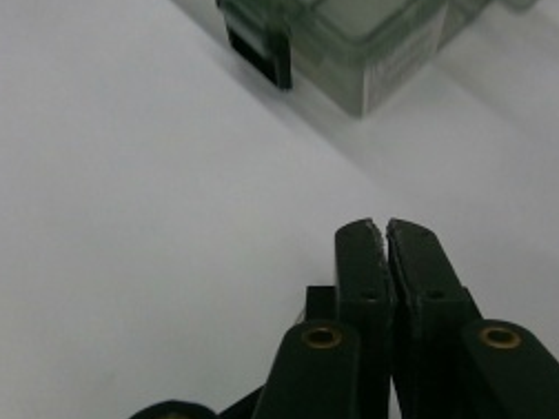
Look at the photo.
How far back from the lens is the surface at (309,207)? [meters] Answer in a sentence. The distance from the camera to the surface at (309,207) is 0.152 m.
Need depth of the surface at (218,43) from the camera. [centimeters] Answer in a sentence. The distance between the lens and the surface at (218,43) is 17.9 cm.
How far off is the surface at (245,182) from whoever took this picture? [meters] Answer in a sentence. The depth of the surface at (245,182) is 0.158 m.
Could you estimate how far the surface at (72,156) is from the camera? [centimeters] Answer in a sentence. From where the picture was taken, the surface at (72,156) is about 17.2 cm away.
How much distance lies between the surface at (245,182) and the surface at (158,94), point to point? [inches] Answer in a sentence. A straight line from the surface at (245,182) to the surface at (158,94) would be 1.9 in long.
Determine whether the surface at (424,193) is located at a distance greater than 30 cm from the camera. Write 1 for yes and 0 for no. 0
